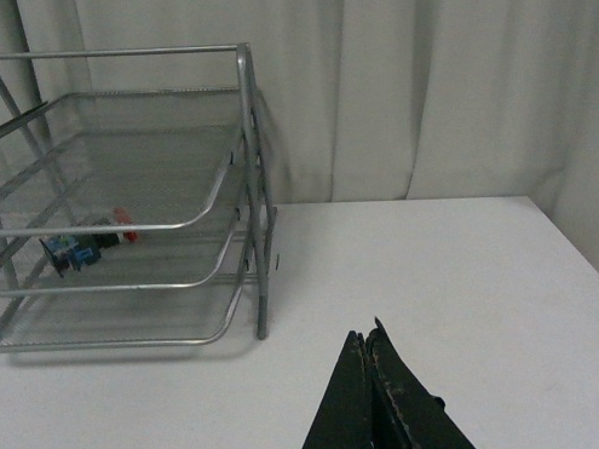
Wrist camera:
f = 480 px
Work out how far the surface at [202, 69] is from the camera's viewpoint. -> 63.3 centimetres
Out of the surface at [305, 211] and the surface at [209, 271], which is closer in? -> the surface at [209, 271]
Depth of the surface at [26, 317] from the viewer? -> 53.2 centimetres
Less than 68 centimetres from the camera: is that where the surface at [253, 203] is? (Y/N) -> Y
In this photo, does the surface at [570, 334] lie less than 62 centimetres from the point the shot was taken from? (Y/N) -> Y
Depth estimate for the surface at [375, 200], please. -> 73.9 centimetres
